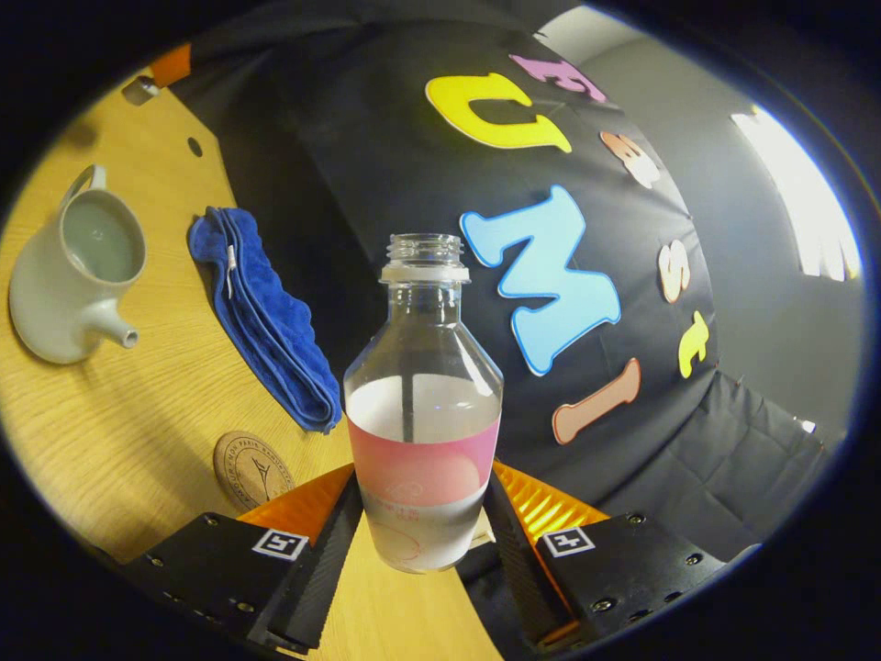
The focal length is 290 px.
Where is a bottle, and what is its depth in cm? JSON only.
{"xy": [421, 384], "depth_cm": 9.1}
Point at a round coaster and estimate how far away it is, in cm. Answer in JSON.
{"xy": [254, 478], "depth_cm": 14.7}
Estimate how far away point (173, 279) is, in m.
0.193
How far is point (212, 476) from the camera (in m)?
0.121
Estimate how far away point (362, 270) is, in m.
0.470
